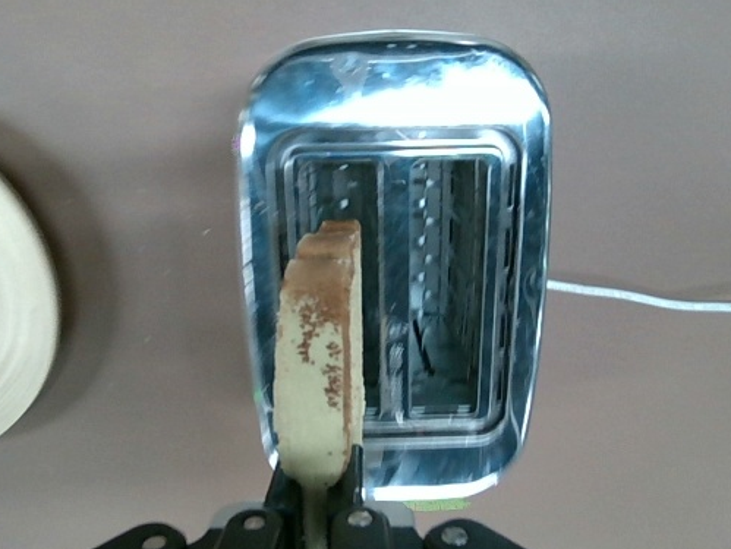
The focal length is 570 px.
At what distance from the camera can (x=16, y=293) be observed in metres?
0.439

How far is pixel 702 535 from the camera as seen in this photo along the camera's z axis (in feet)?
1.843

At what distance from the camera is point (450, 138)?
264 millimetres

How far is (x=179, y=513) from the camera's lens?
537 mm

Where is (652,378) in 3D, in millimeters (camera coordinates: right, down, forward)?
(256, 93, 507)

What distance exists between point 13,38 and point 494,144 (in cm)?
36.9

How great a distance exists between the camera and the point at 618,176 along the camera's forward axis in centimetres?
45.3

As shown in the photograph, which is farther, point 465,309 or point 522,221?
point 465,309

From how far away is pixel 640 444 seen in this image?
528 mm

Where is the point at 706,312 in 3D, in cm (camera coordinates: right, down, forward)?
(29.4, 3.3, 48.9)

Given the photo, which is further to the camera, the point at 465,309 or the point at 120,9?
the point at 120,9

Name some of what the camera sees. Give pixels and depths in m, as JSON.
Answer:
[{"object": "toast", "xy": [323, 371], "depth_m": 0.133}]

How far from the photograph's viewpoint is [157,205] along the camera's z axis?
450mm

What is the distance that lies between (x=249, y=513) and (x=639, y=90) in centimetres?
43.6

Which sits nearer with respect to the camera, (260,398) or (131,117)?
(260,398)

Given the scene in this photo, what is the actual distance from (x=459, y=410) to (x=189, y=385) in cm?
27.4

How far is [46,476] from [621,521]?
21.70 inches

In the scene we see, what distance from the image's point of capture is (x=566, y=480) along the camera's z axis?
0.538 metres
